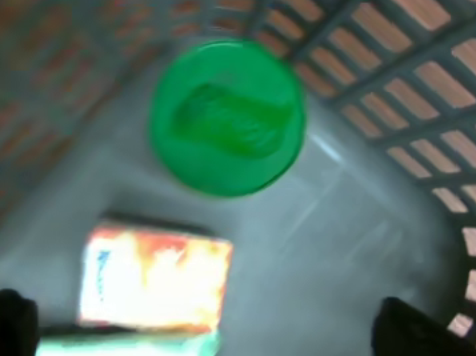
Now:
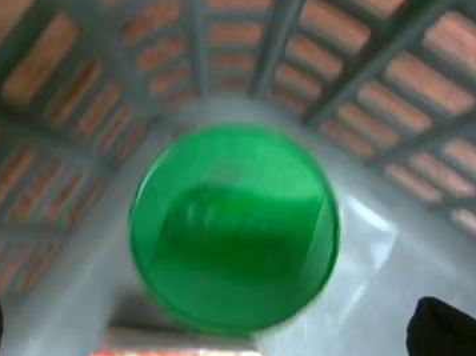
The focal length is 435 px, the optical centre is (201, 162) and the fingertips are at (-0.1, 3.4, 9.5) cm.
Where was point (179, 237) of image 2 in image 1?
[186, 122]
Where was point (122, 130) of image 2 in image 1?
[139, 47]
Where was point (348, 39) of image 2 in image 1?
out of view
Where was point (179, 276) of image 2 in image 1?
[184, 148]
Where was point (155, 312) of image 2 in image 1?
[144, 207]
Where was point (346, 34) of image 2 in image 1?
out of view
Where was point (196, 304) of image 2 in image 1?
[195, 173]
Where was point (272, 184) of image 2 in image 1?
[261, 90]
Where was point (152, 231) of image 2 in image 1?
[167, 114]
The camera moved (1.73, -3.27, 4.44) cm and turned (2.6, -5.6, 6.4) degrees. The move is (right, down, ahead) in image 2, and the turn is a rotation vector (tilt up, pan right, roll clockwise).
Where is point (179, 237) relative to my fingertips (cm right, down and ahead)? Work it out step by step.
Same point in image 1: (186, 122)
Lens distortion: small
With the camera's turn undone = (186, 122) rotated by (-2.6, 5.6, -6.4) degrees = (225, 141)
Disparity in y = 141 - 237 = -96 px
Pixels from centre = 141 - 162 = -21 px
Depth = (focal length * move down - pixels from centre * move ahead) / disparity = (435 * (-3.27) - (-21) * 4.44) / (-96) = (-1422.45 - (-93.24)) / (-96) = -1329.21 / (-96) = 13.8 cm
Right of the camera = (x - centre x) * depth / focal length = (179 - 201) * 13.8 / 435 = -0.7 cm
Down from the camera = (y - centre y) * depth / focal length = (237 - 162) * 13.8 / 435 = 2.4 cm
From the fingertips = (right, down, depth) - fingertips = (-0.7, 2.4, 13.8) - (-0.1, 3.4, 9.5) = (-0.6, -1.0, 4.3) cm
Between the fingers? no
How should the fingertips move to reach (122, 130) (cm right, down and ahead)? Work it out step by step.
Same point in image 1: (139, 47)
Lens distortion: small
With the camera's turn undone = (139, 47) rotated by (-2.6, 5.6, -6.4) degrees = (171, 74)
Disparity in y = 74 - 130 = -56 px
Pixels from centre = 74 - 162 = -88 px
Depth = (focal length * move down - pixels from centre * move ahead) / disparity = (435 * (-3.27) - (-88) * 4.44) / (-56) = (-1422.45 - (-390.72)) / (-56) = -1031.73 / (-56) = 18.4 cm
Right of the camera = (x - centre x) * depth / focal length = (122 - 201) * 18.4 / 435 = -3.3 cm
Down from the camera = (y - centre y) * depth / focal length = (130 - 162) * 18.4 / 435 = -1.4 cm
From the fingertips = (right, down, depth) - fingertips = (-3.3, -1.4, 18.4) - (-0.1, 3.4, 9.5) = (-3.2, -4.8, 8.9) cm
Between the fingers? no
